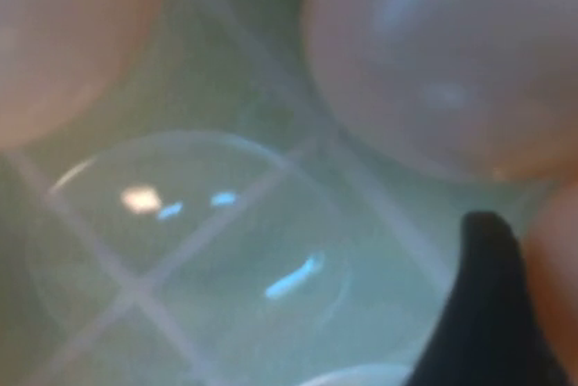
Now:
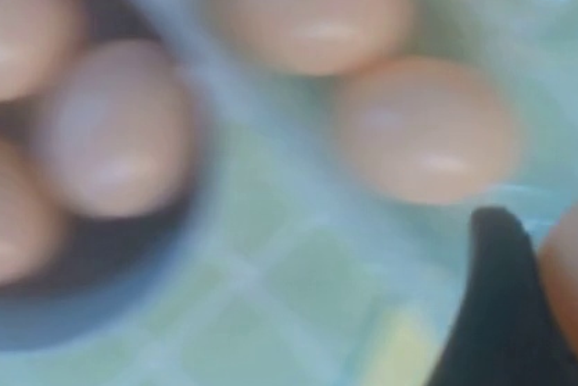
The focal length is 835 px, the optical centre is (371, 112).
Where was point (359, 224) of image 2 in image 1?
out of view
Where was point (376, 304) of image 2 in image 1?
out of view
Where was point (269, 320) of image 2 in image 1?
out of view
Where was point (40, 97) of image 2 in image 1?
out of view
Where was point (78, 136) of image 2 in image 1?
out of view
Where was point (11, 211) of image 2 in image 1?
out of view
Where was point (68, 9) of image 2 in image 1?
out of view
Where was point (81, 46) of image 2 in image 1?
out of view
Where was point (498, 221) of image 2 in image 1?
on the gripper
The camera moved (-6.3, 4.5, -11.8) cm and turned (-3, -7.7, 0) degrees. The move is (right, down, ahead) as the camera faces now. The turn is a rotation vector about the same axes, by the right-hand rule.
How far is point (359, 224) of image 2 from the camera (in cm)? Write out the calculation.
Match in image 1: out of view, so can't triangulate
Depth by eye ≈ 27.1 cm
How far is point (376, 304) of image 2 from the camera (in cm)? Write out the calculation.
Match in image 1: out of view, so can't triangulate
Depth by eye ≈ 27.2 cm
